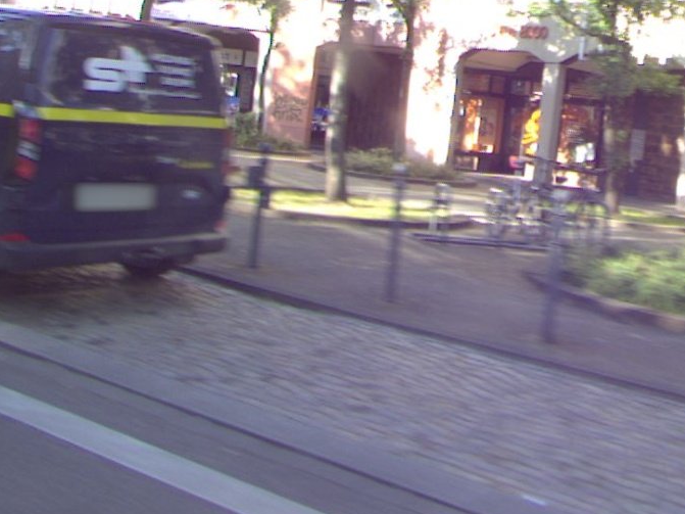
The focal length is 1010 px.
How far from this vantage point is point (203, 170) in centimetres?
770

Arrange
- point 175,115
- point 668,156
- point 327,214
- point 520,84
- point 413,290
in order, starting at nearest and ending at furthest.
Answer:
1. point 175,115
2. point 413,290
3. point 327,214
4. point 668,156
5. point 520,84

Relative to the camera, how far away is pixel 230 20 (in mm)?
32343

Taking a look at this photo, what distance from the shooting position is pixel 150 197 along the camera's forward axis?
7321 mm

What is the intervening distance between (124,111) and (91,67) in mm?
343

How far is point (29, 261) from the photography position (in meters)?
6.74

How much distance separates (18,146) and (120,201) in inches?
29.8

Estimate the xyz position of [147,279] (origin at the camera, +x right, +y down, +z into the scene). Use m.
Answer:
(-1.49, 0.15, 8.53)

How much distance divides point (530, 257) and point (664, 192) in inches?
587

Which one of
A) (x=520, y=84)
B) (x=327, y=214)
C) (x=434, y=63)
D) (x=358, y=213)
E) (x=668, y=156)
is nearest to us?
(x=327, y=214)

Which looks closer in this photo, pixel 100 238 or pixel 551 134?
pixel 100 238

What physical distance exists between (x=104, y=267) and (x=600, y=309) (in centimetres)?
398

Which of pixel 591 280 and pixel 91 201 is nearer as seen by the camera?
pixel 91 201

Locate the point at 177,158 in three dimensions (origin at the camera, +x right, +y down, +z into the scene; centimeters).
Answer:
(-113, -68, 745)

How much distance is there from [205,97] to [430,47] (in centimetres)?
2189

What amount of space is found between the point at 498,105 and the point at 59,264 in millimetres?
25414

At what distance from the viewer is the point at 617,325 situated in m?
8.05

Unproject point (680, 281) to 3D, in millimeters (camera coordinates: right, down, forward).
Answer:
(2900, 225, 8410)

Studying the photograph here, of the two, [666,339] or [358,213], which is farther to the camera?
[358,213]

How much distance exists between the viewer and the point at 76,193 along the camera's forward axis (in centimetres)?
692

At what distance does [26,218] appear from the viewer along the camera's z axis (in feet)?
22.2

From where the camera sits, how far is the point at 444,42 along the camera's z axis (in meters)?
28.4

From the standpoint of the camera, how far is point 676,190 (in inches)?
983
